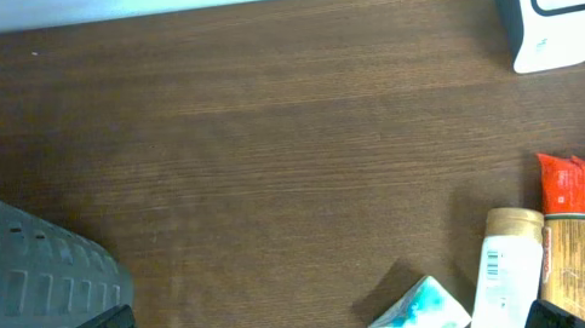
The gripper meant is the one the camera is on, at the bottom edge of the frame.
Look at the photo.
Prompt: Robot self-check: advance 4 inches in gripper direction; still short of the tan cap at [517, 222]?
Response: yes

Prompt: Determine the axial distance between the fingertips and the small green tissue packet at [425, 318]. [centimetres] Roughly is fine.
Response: about 18 centimetres

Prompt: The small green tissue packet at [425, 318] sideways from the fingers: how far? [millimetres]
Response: right: 79 millimetres

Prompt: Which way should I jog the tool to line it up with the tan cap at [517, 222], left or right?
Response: right

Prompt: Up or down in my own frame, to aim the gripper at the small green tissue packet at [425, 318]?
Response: down

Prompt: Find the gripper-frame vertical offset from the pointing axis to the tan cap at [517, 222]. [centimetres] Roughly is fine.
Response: down: 11 centimetres

